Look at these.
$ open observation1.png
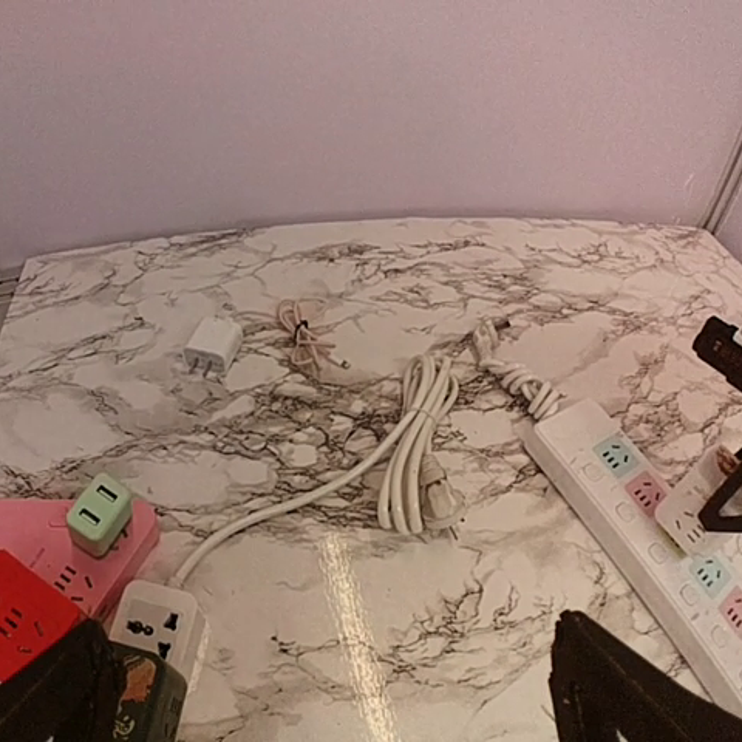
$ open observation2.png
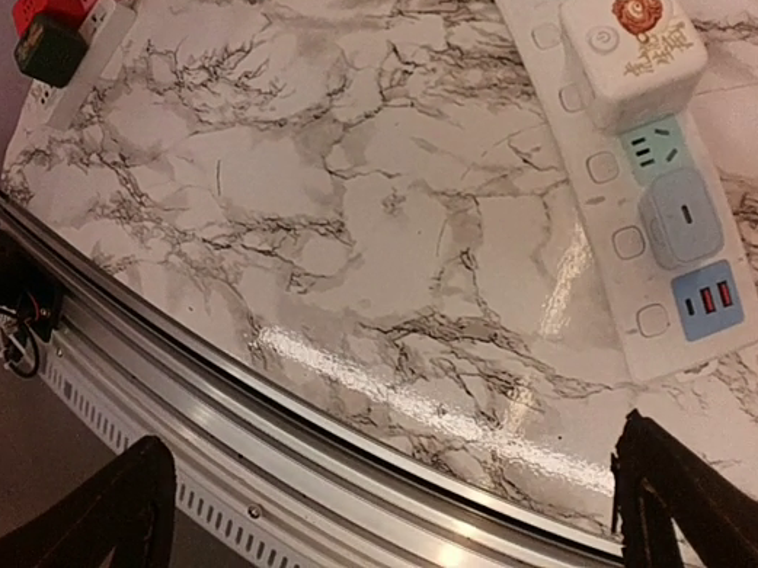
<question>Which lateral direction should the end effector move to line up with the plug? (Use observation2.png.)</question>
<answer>right</answer>
